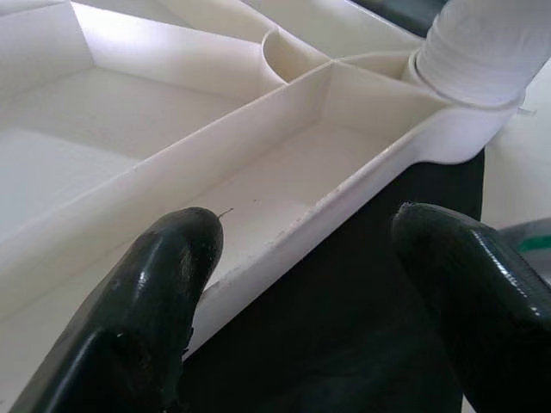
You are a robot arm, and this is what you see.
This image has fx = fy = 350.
Q1. Using depth, how far is the surface at (471,281) from the surface at (135,265)? Answer in cm.
A1. About 6.3 centimetres

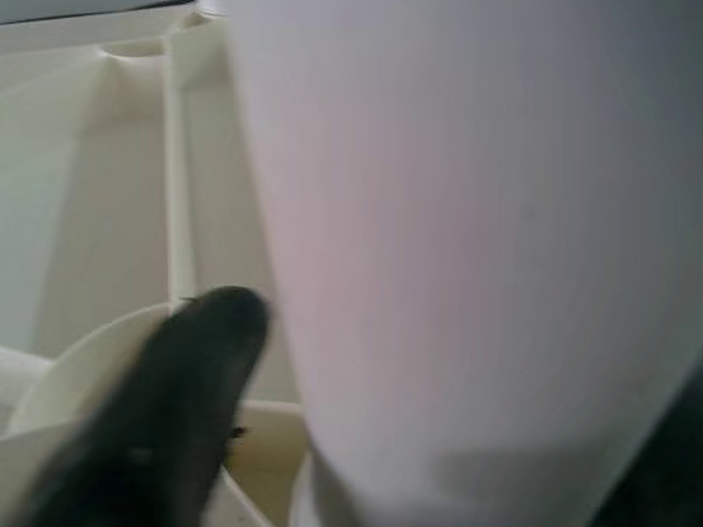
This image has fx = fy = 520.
Q2. Using depth, how far is the surface at (497,315) from the surface at (520,274)? Answer in cm.
A2. About 0.5 centimetres

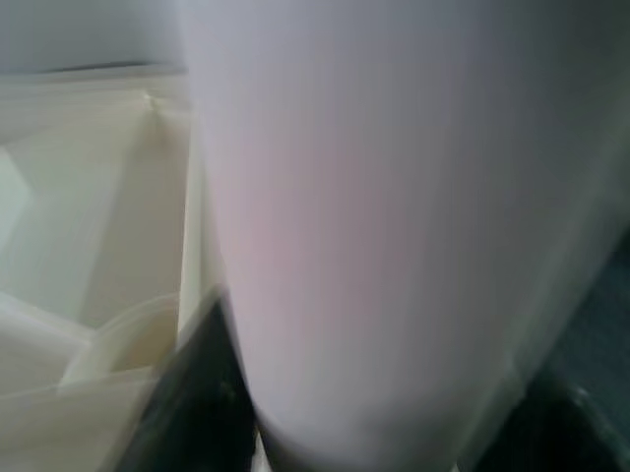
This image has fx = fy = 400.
Q3. Using depth, how far is the surface at (521,148) from the surface at (488,145)? Answer in cm.
A3. About 0.4 centimetres

